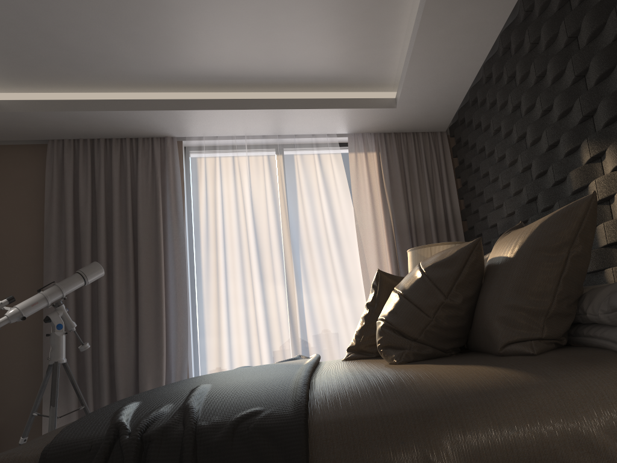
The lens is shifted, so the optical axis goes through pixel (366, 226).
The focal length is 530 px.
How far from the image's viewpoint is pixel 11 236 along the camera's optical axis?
4.16 m

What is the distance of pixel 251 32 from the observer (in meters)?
3.41

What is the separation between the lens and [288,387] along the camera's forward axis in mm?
1370

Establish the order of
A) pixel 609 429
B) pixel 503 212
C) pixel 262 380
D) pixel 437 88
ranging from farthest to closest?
1. pixel 437 88
2. pixel 503 212
3. pixel 262 380
4. pixel 609 429

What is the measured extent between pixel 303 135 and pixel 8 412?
3.14 metres

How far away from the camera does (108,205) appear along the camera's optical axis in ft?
14.1

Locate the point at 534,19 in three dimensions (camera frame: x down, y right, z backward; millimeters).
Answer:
(-1156, 938, -2966)

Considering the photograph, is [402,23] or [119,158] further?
[119,158]

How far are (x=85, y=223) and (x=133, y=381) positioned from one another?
1.28m

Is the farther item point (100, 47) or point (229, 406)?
point (100, 47)

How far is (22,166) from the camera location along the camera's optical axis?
4.28 m

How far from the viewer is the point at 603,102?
225 cm

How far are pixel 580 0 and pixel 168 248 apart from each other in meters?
3.42

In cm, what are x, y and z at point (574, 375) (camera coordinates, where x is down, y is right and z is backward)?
(37, 51, -130)

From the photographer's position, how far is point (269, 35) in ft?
11.4

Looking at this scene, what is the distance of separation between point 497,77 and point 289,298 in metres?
2.39

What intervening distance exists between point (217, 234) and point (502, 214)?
92.0 inches

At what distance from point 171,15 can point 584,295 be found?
9.09 ft

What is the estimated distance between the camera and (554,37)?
8.86ft

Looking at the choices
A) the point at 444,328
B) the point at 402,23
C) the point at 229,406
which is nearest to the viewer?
the point at 229,406

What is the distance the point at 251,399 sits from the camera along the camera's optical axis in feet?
4.26

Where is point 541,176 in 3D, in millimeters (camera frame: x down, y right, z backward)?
(-287, 1004, -3047)

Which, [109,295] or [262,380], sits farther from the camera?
[109,295]
